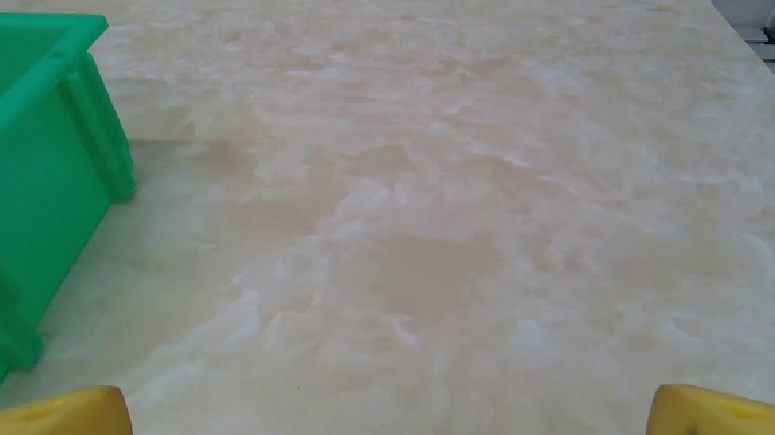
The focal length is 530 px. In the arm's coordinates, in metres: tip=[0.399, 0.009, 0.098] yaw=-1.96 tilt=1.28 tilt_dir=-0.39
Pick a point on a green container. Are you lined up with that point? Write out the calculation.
Green container: pixel (43, 147)
Spot straight below the gripper: below the image
Error right in the image: about -0.128 m
Error up in the image: about 0.115 m
Image right, in the arm's axes = (cos(yaw), sin(yaw)) = (cos(-1.96), sin(-1.96)) = (-0.379, -0.925)
Image up, in the arm's axes = (-sin(yaw), cos(yaw)) = (0.925, -0.379)
Move = error right * image right + error up * image up = -0.128 * (-0.379, -0.925) + 0.115 * (0.925, -0.379) = (0.155, 0.075) m
Target = tip + move = (0.399, 0.009) + (0.155, 0.075) = (0.554, 0.084) m
Length of the move = sqrt(0.155^2 + 0.075^2) = 0.172 m
Lined up (within 0.02 m)? 0.172 >= 0.02, so no
